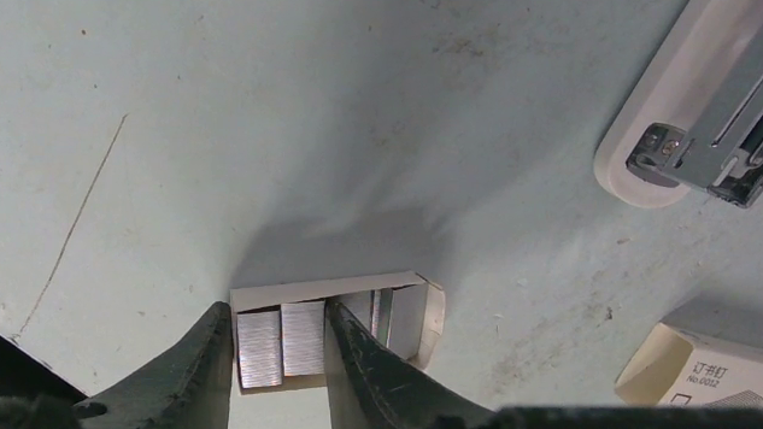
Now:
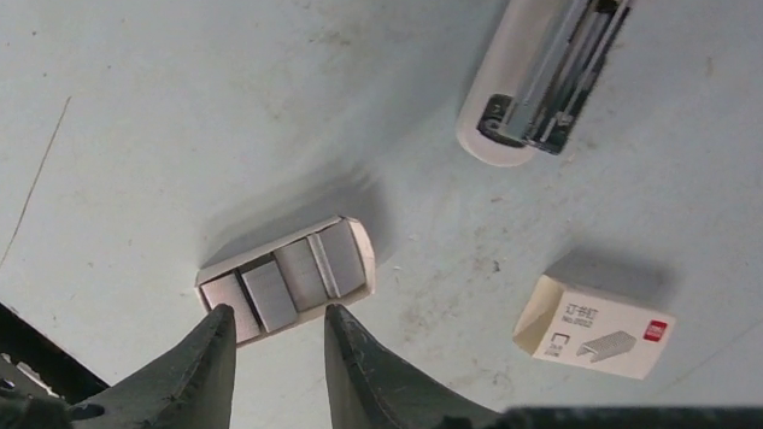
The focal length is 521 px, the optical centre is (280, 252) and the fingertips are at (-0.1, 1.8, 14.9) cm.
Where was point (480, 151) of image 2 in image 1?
[624, 189]
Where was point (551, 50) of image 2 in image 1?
[759, 79]
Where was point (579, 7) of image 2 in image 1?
out of view
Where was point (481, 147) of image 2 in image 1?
[626, 185]
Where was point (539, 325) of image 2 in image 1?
[648, 378]
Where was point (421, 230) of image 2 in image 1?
[532, 275]
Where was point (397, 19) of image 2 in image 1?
[544, 25]
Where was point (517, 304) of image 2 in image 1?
[625, 353]
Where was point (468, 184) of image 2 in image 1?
[594, 224]
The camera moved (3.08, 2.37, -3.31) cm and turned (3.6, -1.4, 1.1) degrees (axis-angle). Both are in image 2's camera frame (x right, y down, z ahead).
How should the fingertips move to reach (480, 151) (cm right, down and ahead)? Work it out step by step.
In image 1: (624, 189)
Lens distortion: small
Without the rotation = (624, 189) rotated by (-3.6, 1.4, -1.1) degrees = (639, 214)
Parallax in x = 639 − 480 = 159 px
Pixels from centre = 639 − 280 = 359 px
Depth = (focal length × move right − pixels from centre × move ahead) ÷ parallax = (521 × 3.08 − 359 × (-3.31)) ÷ 159 = (1604.68 − (-1188.29)) ÷ 159 = 2792.97 ÷ 159 = 17.6 cm
Right of the camera = (x − centre x) × depth ÷ focal length = (480 − 280) × 17.6 ÷ 521 = 6.8 cm
Down from the camera = (y − centre y) × depth ÷ focal length = (151 − 252) × 17.6 ÷ 521 = -3.4 cm
From the fingertips = (right, down, depth) − fingertips = (6.8, -3.4, 17.6) − (-0.1, 1.8, 14.9) = (6.9, -5.2, 2.7) cm
If I closed now, would that point be between the fingertips? no
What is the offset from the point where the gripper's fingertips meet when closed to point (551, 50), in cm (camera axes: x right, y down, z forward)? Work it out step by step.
In image 1: (759, 79)
Lens distortion: small
Without the rotation = (759, 79) rotated by (-3.6, 1.4, -1.1) degrees = (770, 102)
Parallax in x = 770 − 551 = 219 px
Pixels from centre = 770 − 280 = 490 px
Depth = (focal length × move right − pixels from centre × move ahead) ÷ parallax = (521 × 3.08 − 490 × (-3.31)) ÷ 219 = (1604.68 − (-1621.9)) ÷ 219 = 3226.58 ÷ 219 = 14.7 cm
Right of the camera = (x − centre x) × depth ÷ focal length = (551 − 280) × 14.7 ÷ 521 = 7.6 cm
Down from the camera = (y − centre y) × depth ÷ focal length = (50 − 252) × 14.7 ÷ 521 = -5.7 cm
From the fingertips = (right, down, depth) − fingertips = (7.6, -5.7, 14.7) − (-0.1, 1.8, 14.9) = (7.7, -7.5, -0.2) cm
If I closed now, would that point be between the fingertips? no
